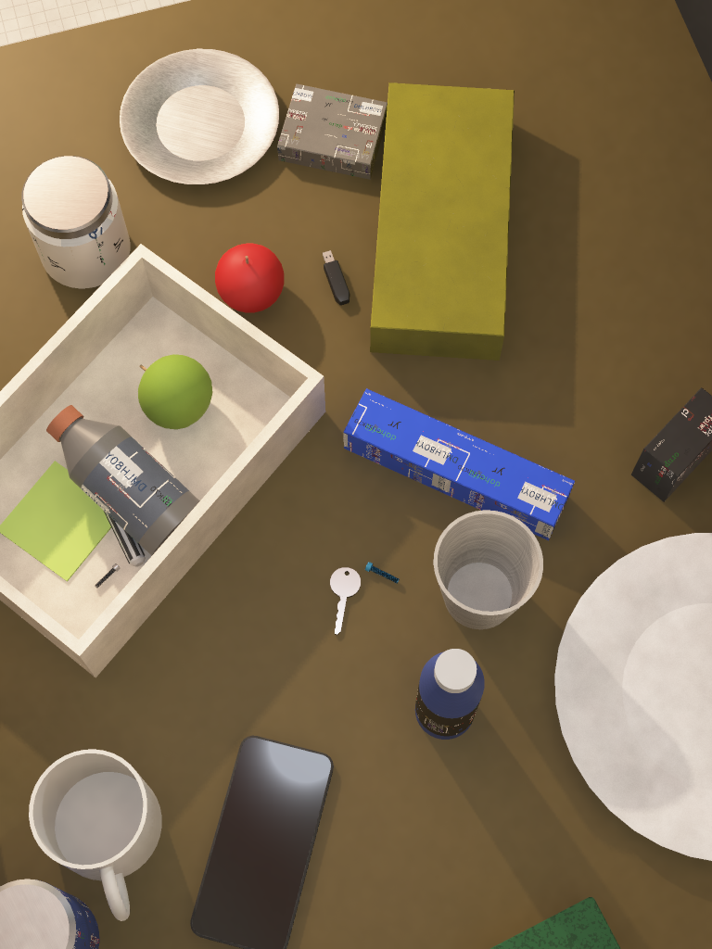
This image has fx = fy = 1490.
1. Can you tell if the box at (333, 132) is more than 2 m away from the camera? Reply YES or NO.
NO.
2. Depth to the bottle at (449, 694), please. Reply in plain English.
About 1.08 m from the camera.
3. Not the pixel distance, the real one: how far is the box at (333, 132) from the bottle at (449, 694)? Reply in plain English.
Looks like 0.56 m.
